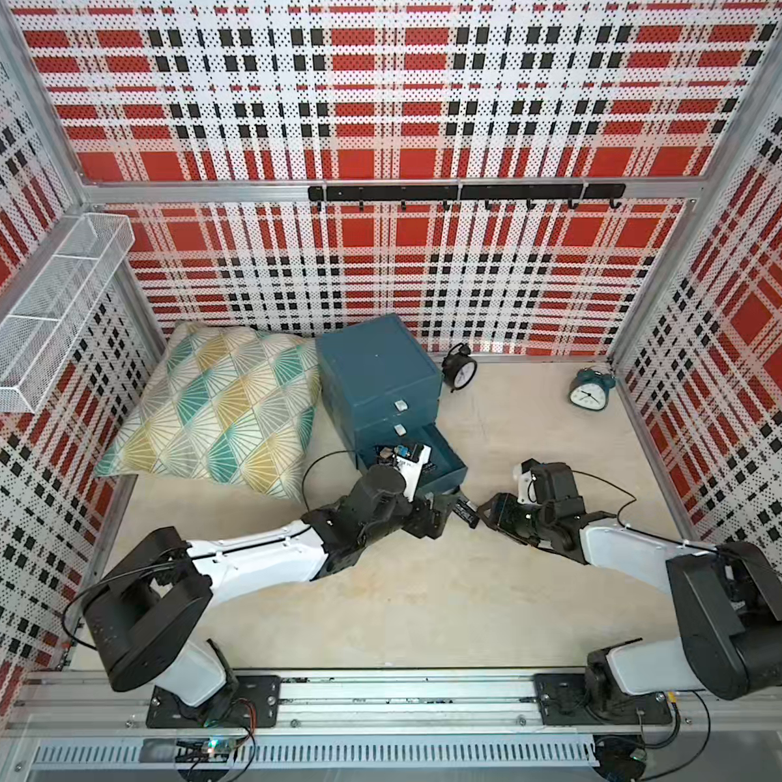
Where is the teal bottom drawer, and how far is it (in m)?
(444, 466), 1.022 m
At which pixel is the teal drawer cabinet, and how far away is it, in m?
(381, 389), 0.874 m
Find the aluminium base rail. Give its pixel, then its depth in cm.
(758, 733), 77.7 cm
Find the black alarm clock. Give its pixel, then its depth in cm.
(459, 368), 112.1 cm
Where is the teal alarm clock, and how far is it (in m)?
(590, 389), 1.104 m
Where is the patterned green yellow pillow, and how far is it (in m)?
(228, 403), 0.944 m
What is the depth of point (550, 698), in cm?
74.8
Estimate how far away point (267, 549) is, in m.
0.545
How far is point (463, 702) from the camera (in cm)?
75.9
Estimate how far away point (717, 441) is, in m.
0.932
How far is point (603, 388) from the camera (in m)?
1.082
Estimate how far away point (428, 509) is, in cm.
73.1
